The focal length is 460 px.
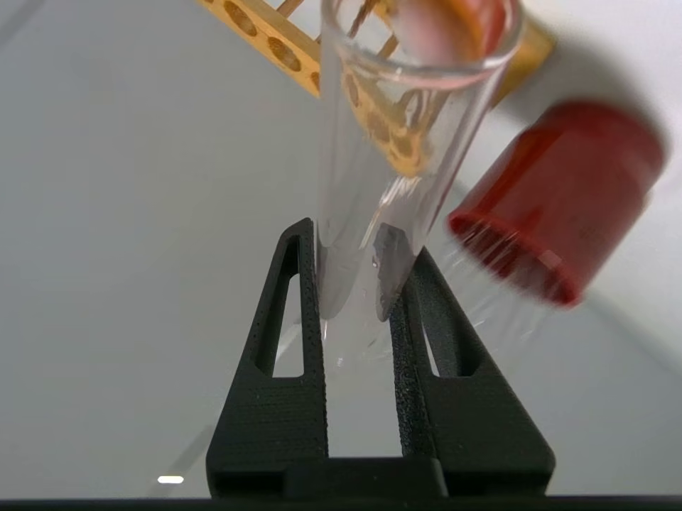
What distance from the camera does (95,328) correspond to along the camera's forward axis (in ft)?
1.348

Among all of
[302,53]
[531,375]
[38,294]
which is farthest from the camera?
[531,375]

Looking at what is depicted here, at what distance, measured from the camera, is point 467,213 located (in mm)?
243

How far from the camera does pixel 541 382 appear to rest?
449 mm

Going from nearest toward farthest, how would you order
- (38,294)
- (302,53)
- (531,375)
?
(302,53) < (38,294) < (531,375)

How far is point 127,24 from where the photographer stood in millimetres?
427

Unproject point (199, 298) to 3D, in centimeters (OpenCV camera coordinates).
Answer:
(-13.3, 4.0, 42.2)

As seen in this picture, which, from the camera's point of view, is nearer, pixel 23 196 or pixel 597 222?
pixel 597 222

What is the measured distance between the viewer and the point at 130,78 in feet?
1.392

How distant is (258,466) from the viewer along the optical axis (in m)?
0.067

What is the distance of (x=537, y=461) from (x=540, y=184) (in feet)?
0.616

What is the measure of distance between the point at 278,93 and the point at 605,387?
1.388ft

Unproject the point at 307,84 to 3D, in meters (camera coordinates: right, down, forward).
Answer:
(-0.019, -0.092, 0.244)

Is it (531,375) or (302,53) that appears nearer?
(302,53)

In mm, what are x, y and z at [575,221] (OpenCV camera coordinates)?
(111, -17, 225)

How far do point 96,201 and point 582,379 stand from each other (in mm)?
492

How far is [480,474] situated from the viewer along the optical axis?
0.067m

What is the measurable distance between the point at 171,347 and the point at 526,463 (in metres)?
0.399

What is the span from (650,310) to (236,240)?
1.207ft

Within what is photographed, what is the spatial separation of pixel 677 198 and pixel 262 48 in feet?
0.816

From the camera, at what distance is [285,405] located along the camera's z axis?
7.7cm

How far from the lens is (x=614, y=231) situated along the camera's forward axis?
23.5 centimetres
